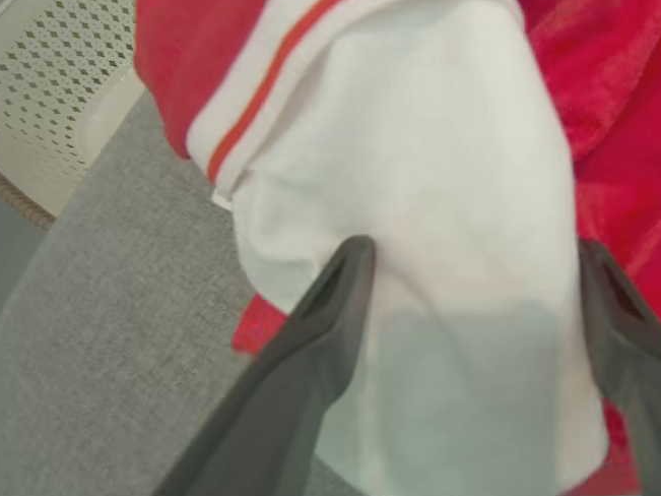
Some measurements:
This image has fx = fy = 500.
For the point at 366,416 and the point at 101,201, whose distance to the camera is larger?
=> The point at 101,201
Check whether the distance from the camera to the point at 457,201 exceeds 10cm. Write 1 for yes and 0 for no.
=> 0
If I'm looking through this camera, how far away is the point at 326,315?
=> About 8.3cm
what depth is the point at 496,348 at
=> About 8.6cm
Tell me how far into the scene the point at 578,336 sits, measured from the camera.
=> About 8.2cm
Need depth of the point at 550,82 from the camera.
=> About 9.7cm
